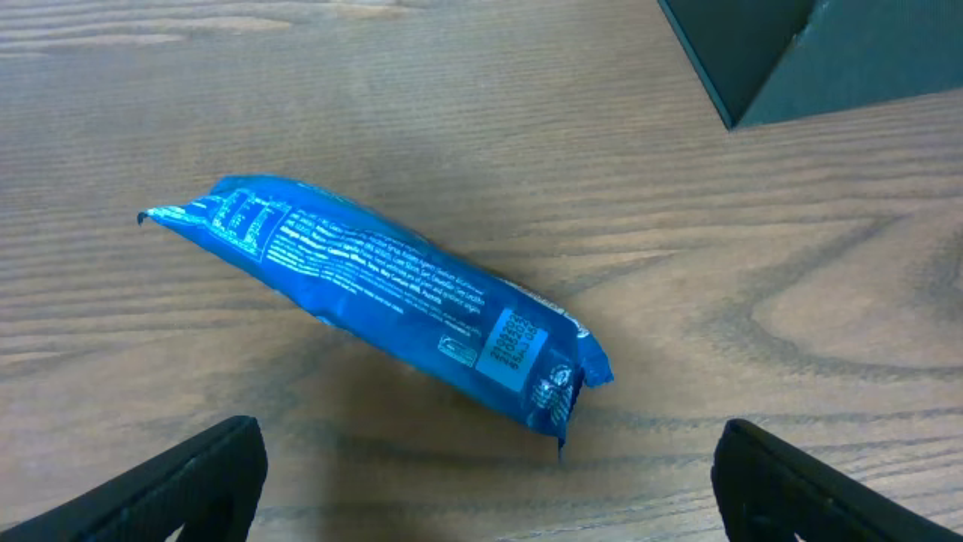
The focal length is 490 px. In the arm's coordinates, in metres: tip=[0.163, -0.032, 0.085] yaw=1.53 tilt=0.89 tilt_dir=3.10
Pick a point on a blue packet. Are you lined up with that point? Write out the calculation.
Blue packet: at (355, 268)
Where the gripper would land if lowered vertically: (480, 471)
Error right in the picture ≈ -0.047 m
Error up in the picture ≈ 0.065 m
Picture right, in the arm's axes = (cos(yaw), sin(yaw)) = (cos(1.53), sin(1.53)) = (0.041, 0.999)
Picture up, in the arm's axes = (-sin(yaw), cos(yaw)) = (-0.999, 0.041)
Move = error right · picture right + error up · picture up = -0.047 · (0.041, 0.999) + 0.065 · (-0.999, 0.041) = (-0.067, -0.044) m
Target = tip + move = (0.163, -0.032) + (-0.067, -0.044) = (0.096, -0.076) m
Distance to move = √((-0.067)² + (-0.044)²) = 0.080 m
Lined up (within 0.02 m)? 0.080 ≥ 0.02, so no
